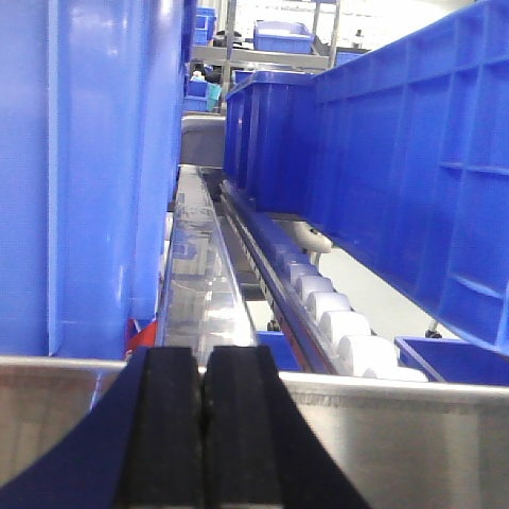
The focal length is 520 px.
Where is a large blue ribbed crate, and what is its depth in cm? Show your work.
Position in the image: (271, 124)
Edges: (268, 210), (273, 72)
Apparent size = sqrt((273 - 268)^2 + (210 - 72)^2) = 138 px
Actual size: about 16.8 cm
Distance from the camera = focal length * actual size / apparent size = 520 * 16.8 / 138 = 63.3 cm
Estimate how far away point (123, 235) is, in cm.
22.2
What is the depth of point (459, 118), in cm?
27.9
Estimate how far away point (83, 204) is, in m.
0.205
